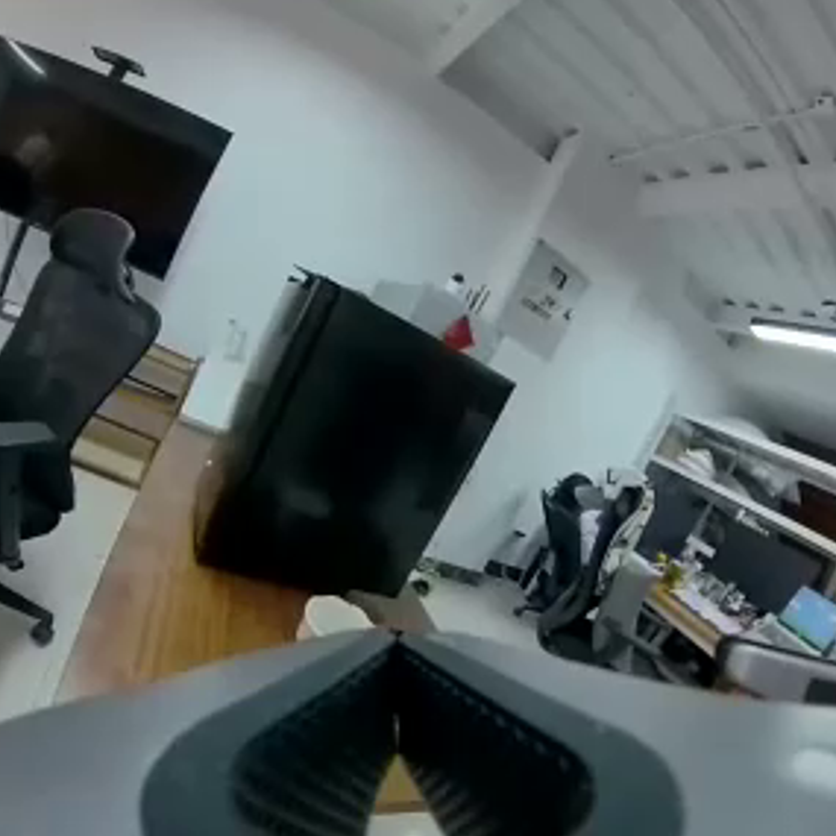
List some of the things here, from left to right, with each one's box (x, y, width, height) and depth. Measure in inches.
- black mini fridge: [194, 273, 319, 322], 26.3 in
- black office chair: [513, 472, 77, 144], 102.1 in
- black office chair: [537, 487, 108, 176], 65.4 in
- black computer monitor: [637, 463, 70, 97], 125.6 in
- black computer monitor: [707, 522, 117, 91], 77.1 in

